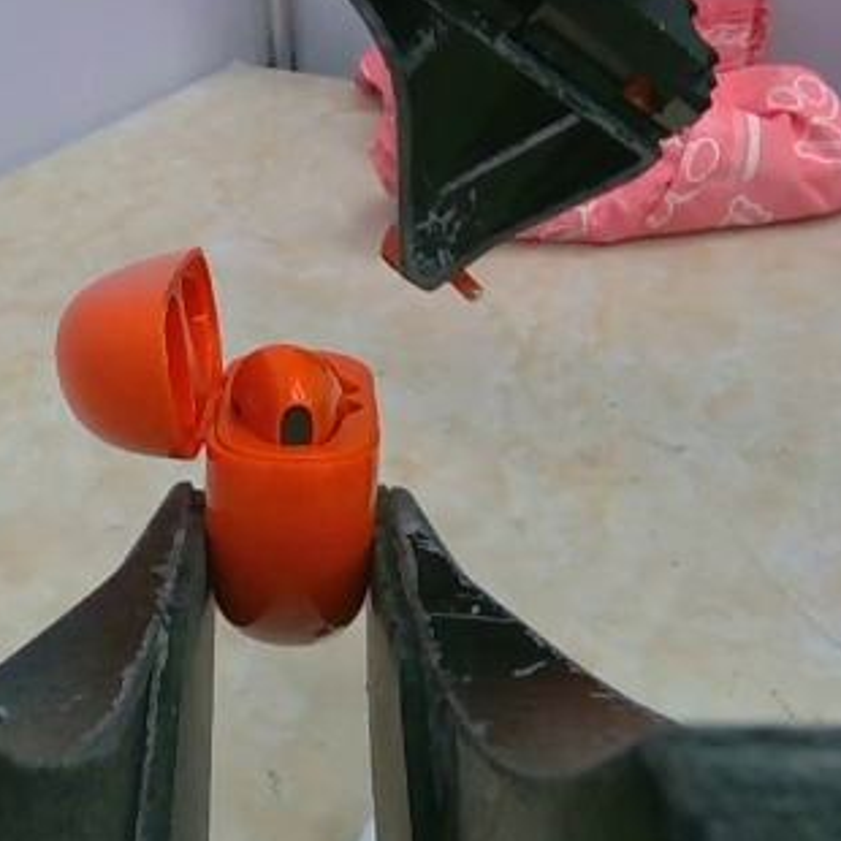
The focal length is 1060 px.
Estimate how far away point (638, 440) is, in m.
0.47
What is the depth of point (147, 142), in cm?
81.8
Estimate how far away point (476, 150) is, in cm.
26.4
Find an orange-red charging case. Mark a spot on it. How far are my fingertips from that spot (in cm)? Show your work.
Where the fingertips would meet: pixel (297, 515), depth ≈ 14.9 cm
Orange-red charging case: pixel (286, 424), depth ≈ 11.8 cm
Ahead = object depth - fingertip depth = 11.8 - 14.9 = -3.1 cm
Right of the fingertips ≈ -0.1 cm
Down from the fingertips ≈ -1.4 cm
Total distance = sqrt(ahead^2 + right^2 + down^2) = sqrt((-3.1)^2 + (-0.1)^2 + (-1.4)^2) = 3.4 cm
